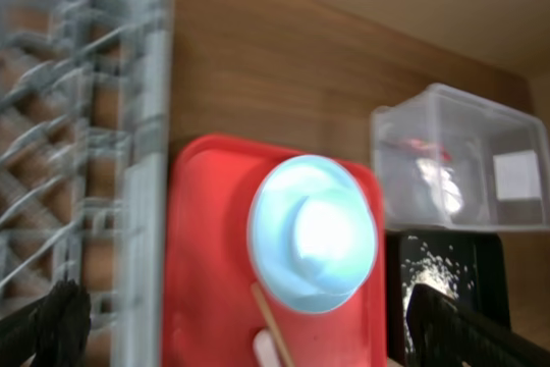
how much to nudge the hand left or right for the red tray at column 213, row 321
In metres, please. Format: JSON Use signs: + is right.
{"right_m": -0.036}
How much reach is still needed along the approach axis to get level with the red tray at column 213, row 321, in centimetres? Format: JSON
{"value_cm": 17.0}
